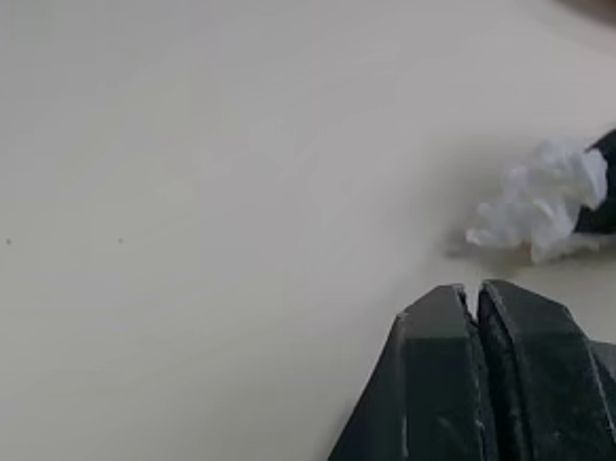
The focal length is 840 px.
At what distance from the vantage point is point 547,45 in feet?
1.28

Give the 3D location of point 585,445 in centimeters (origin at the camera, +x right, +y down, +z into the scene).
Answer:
(2.2, 1.7, 6.4)

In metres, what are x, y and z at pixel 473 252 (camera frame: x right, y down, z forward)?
(0.054, 0.007, 0.265)

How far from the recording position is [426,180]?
30.0 cm

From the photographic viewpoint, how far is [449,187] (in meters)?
0.30

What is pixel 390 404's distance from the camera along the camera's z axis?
7.0 centimetres

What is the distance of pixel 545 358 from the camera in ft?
0.24

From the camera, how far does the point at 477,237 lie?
0.858 feet

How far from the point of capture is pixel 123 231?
0.939 ft

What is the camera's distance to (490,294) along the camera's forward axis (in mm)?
86

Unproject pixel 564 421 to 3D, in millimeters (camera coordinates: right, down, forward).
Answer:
(21, 16, 66)

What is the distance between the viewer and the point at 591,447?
0.209 ft
